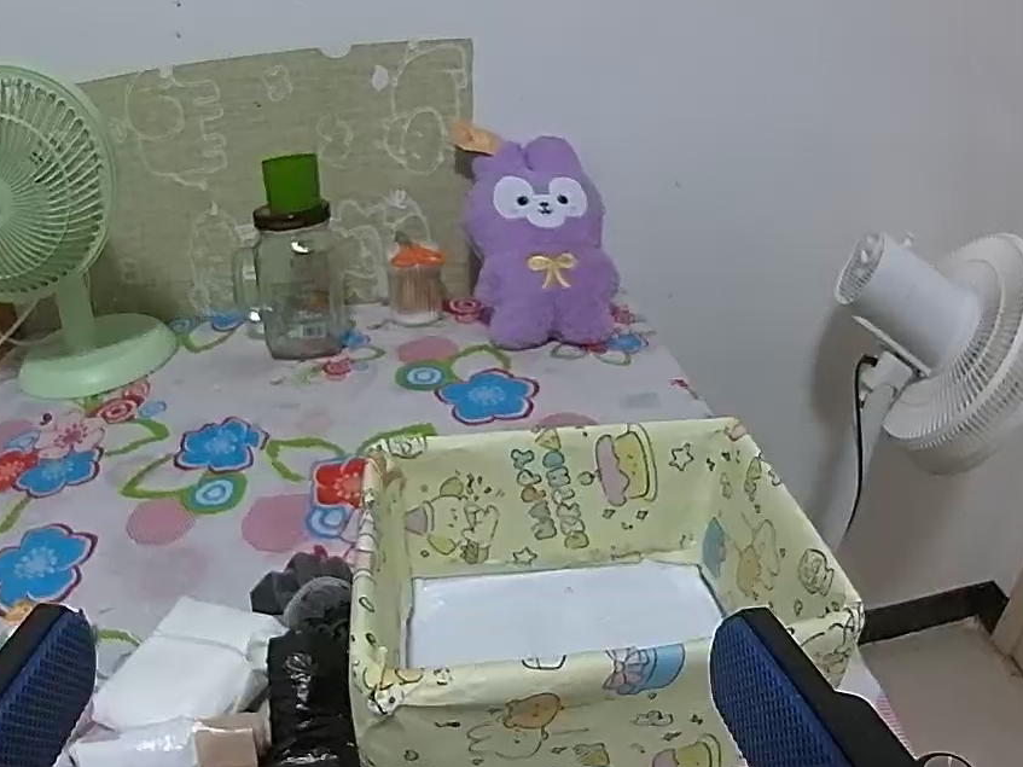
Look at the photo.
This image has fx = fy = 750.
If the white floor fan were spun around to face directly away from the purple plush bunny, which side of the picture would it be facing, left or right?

Right.

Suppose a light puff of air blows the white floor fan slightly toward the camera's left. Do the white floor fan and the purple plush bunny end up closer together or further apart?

Closer together.

